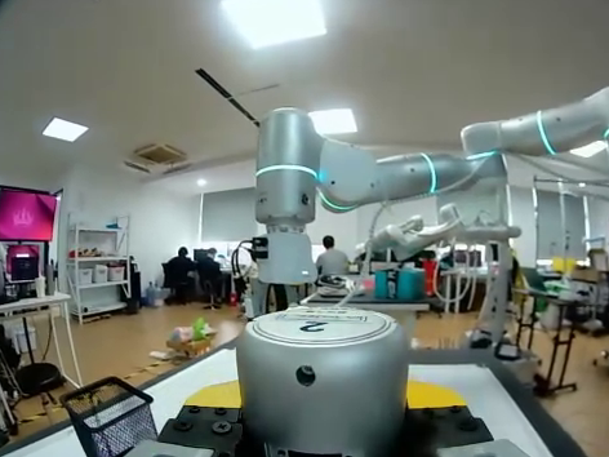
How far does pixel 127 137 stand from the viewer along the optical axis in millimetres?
3020

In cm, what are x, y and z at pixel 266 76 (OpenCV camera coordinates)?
(-38.0, -143.1, 227.0)

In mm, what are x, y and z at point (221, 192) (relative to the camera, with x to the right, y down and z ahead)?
(-1766, -781, 5607)

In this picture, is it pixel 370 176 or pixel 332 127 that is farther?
pixel 332 127

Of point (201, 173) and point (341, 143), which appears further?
point (201, 173)

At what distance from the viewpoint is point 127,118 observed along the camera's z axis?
255.8 cm

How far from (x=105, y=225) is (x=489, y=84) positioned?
18.860 feet

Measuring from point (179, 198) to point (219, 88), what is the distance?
3.710 m

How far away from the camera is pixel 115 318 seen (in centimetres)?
343.7

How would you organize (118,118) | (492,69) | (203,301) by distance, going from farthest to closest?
(203,301) > (118,118) > (492,69)

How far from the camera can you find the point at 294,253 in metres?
0.404

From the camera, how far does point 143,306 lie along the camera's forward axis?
4.411 meters

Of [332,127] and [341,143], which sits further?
[332,127]

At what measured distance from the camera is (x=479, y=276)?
3.909m

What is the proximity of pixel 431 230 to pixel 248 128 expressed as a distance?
2.778 m

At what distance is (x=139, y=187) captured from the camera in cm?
461.6

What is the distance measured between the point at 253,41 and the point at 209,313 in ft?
13.137

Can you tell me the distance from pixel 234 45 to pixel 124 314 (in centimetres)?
421.1

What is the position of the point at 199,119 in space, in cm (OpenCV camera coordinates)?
(-128.4, -134.9, 297.1)

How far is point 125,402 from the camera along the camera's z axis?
0.182 metres

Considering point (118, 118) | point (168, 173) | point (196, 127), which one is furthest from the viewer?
point (168, 173)

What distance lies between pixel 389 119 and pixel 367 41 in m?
1.414

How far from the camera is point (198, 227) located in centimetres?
585.8
